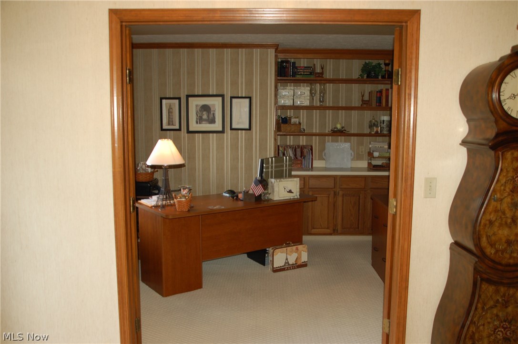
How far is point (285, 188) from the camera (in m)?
4.44
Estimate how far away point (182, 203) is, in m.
3.87
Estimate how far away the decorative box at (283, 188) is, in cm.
450.9
